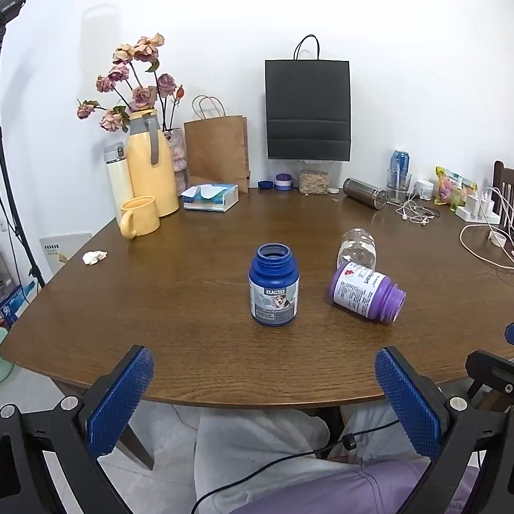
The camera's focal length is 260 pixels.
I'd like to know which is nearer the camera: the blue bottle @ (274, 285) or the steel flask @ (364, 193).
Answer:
The blue bottle.
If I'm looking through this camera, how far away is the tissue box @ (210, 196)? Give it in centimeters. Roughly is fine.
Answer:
Approx. 66 cm.
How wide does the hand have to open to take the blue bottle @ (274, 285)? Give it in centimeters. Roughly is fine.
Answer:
Approx. 6 cm.
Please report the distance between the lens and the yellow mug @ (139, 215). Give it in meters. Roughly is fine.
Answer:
Approx. 0.57 m.
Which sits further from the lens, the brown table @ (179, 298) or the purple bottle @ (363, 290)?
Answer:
The brown table.
